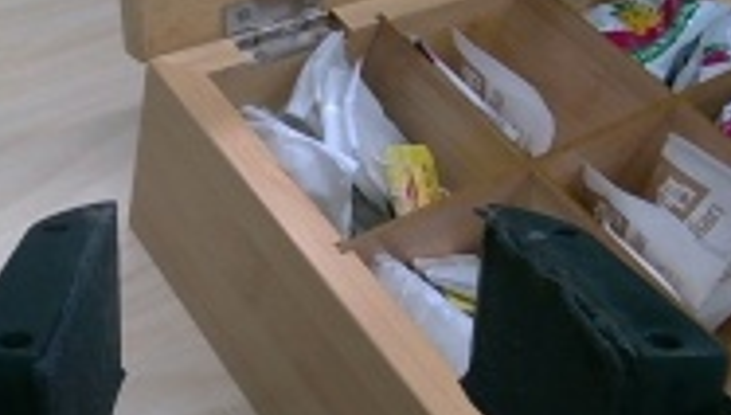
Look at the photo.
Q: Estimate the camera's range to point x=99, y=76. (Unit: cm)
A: 33.3 centimetres
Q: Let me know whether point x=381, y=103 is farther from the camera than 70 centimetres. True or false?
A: False
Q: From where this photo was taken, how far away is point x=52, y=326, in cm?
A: 7.4 centimetres
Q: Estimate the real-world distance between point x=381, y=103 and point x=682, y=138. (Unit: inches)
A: 3.7 inches
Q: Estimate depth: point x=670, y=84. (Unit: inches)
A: 12.5 inches
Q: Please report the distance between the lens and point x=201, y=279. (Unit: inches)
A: 10.1 inches
